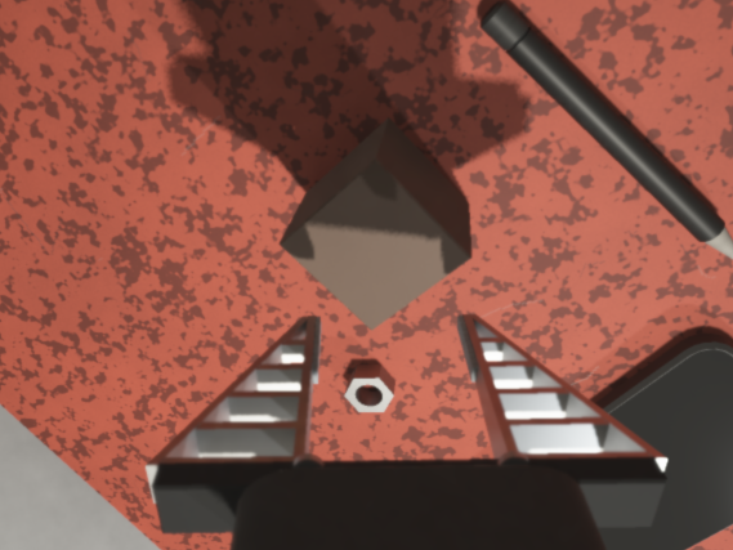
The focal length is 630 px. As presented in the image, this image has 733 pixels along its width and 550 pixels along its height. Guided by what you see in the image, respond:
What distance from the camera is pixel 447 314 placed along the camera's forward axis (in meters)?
0.223

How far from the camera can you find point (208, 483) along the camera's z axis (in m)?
0.107

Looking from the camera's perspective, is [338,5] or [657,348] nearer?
[338,5]

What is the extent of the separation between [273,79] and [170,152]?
4.4cm

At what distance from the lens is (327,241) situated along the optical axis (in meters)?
0.172

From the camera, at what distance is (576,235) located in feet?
0.664

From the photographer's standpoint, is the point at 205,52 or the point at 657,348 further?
the point at 657,348

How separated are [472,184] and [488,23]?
50 millimetres

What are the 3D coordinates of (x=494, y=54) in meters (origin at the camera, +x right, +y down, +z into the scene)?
(0.036, -0.062, 0.178)

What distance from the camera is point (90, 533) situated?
62.8cm

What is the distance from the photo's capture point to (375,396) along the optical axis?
24.2 cm

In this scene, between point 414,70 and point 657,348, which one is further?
point 657,348

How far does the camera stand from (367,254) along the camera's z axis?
0.172 m

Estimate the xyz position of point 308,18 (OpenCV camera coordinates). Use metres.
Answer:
(-0.017, -0.073, 0.179)

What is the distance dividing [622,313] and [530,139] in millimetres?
70

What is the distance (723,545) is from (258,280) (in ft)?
0.707

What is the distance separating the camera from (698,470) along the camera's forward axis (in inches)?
9.19
